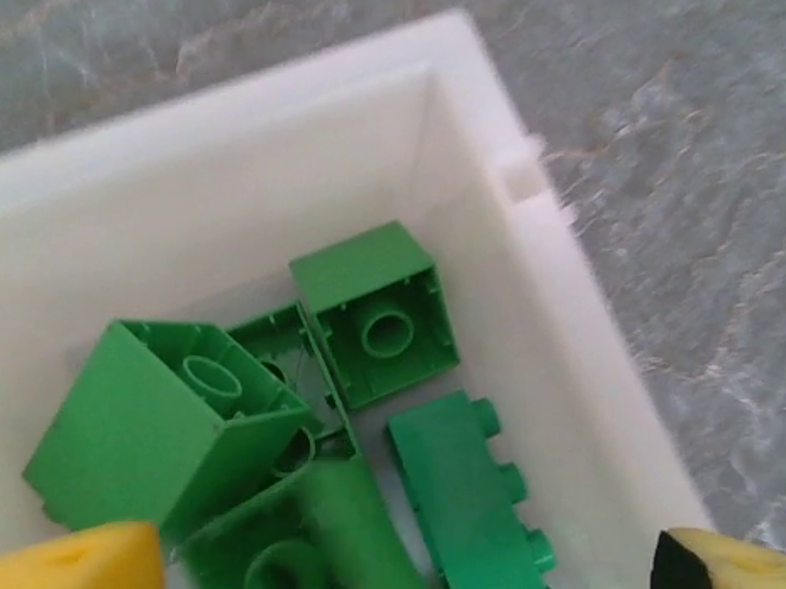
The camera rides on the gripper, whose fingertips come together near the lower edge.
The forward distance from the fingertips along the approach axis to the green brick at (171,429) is 2.6 cm.
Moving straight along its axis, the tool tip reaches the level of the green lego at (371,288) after 7.2 cm.
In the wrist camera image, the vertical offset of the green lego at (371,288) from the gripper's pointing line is 1.2 cm up.
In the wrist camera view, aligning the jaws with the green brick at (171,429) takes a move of 4.0 cm to the left and 0.5 cm up.
